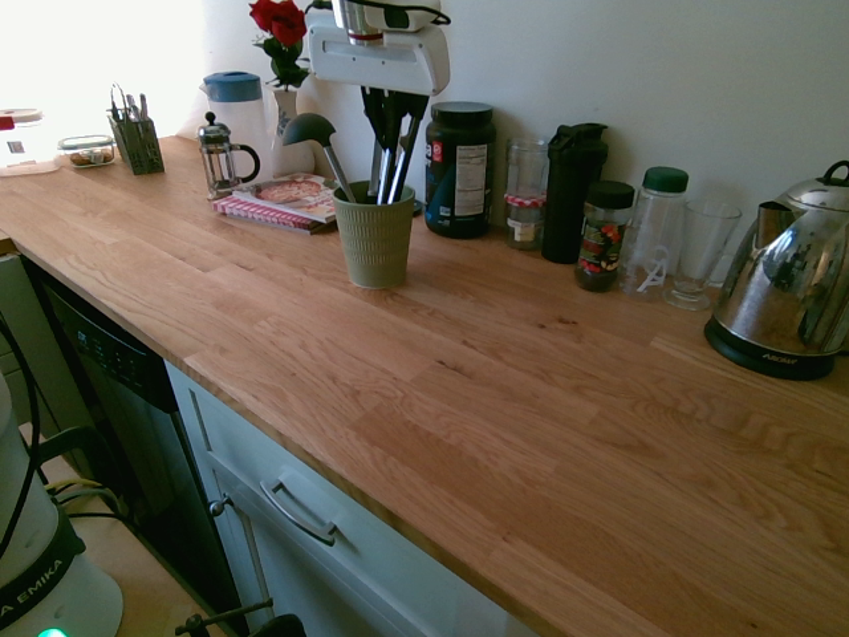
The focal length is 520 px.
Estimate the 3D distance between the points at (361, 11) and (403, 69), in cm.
8.1
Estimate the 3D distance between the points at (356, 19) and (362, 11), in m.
0.013
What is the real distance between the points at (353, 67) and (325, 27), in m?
0.057
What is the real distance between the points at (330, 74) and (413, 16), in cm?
16.8
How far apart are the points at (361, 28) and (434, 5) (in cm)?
9.0
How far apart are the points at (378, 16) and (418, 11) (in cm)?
4.7
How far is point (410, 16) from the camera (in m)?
0.592
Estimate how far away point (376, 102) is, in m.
0.716
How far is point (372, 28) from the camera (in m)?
0.616
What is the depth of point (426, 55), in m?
0.621
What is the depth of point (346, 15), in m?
0.615
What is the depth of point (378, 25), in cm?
61.3
